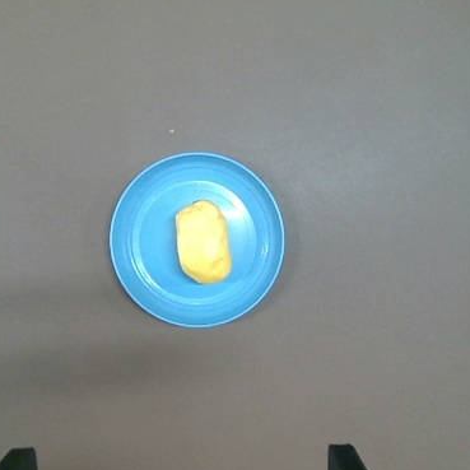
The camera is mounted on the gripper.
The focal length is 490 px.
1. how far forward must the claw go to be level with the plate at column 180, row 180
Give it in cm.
Roughly 41 cm.
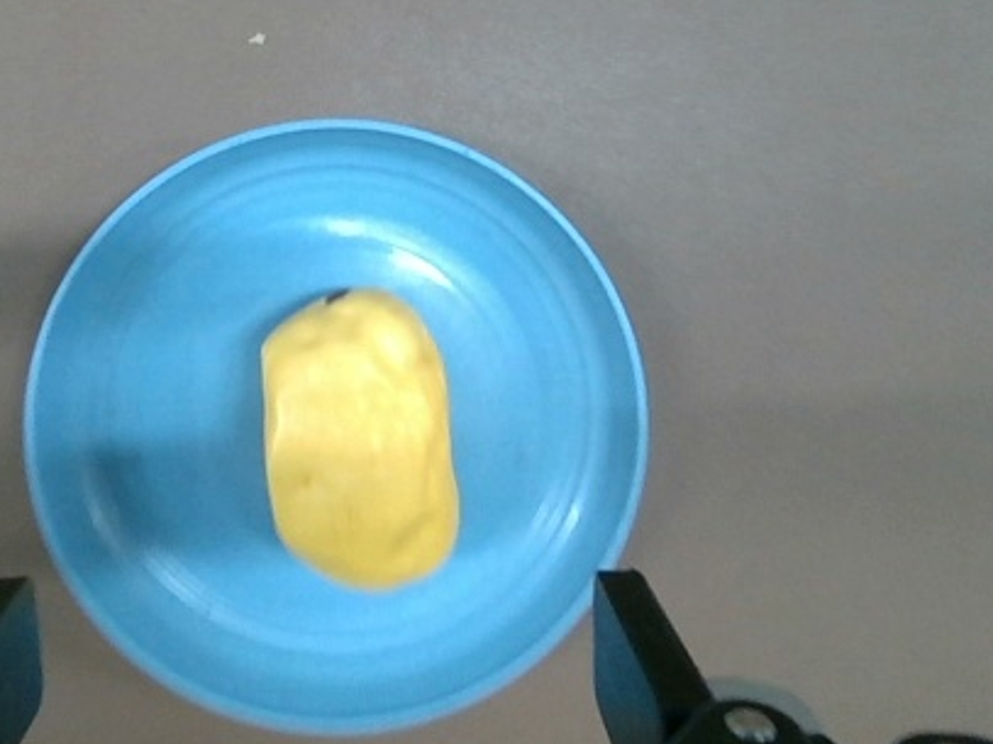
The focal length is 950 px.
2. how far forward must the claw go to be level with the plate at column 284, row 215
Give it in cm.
Roughly 15 cm.
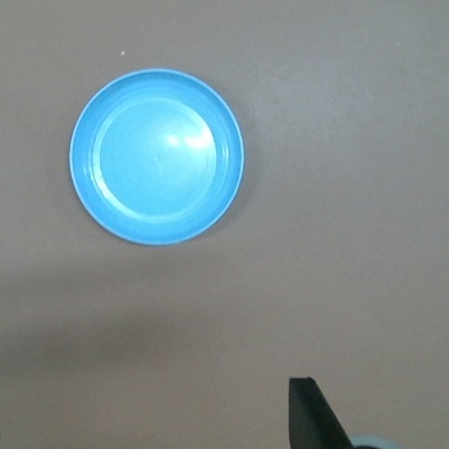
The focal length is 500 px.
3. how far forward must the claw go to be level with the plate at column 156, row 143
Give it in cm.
Roughly 42 cm.
